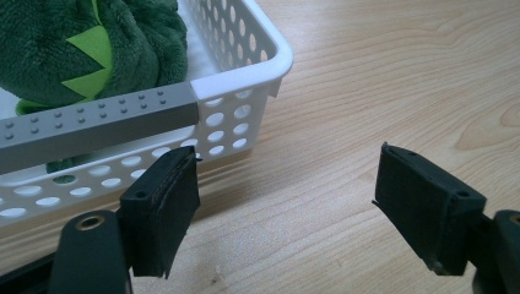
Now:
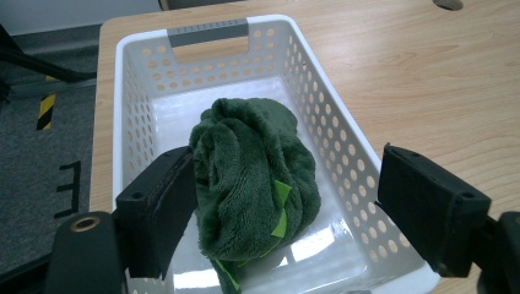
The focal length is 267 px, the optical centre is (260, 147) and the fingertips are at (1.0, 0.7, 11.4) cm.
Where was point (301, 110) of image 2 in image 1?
out of view
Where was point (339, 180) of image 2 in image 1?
[215, 46]
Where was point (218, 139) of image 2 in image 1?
out of view
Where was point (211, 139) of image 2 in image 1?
out of view
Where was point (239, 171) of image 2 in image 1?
out of view
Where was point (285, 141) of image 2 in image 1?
[145, 2]
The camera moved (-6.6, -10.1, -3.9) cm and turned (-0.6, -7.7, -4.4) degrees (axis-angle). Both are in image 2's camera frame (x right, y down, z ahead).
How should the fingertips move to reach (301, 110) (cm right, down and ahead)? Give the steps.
Match in image 1: out of view, so can't triangulate
Depth ≈ 28.4 cm
Right of the camera = (x − centre x) × depth / focal length = (301 − 260) × 28.4 / 267 = 4.4 cm
Down from the camera = (y − centre y) × depth / focal length = (110 − 147) × 28.4 / 267 = -3.9 cm
Offset = (right, down, depth) − fingertips = (4.4, -3.9, 28.4) − (1.0, 0.7, 11.4) = (3.4, -4.6, 17.0) cm
Between the fingers? no
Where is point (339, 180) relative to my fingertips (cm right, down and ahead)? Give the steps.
Match in image 1: (215, 46)
Lens distortion: small
Corrected for the turn = (215, 46) rotated by (0.6, 7.7, 4.4) degrees = (259, 42)
Shift in y = 42 − 180 = -138 px
Pixels from centre = 42 − 147 = -105 px
Depth = (focal length × move down − pixels from centre × move ahead) / shift = (267 × (-10.1) − (-105) × (-3.9)) / (-138) = (-2696.7 − 409.5) / (-138) = -3106.2 / (-138) = 22.5 cm
Right of the camera = (x − centre x) × depth / focal length = (339 − 260) × 22.5 / 267 = 6.7 cm
Down from the camera = (y − centre y) × depth / focal length = (180 − 147) × 22.5 / 267 = 2.8 cm
Offset = (right, down, depth) − fingertips = (6.7, 2.8, 22.5) − (1.0, 0.7, 11.4) = (5.7, 2.1, 11.1) cm
Between the fingers? no
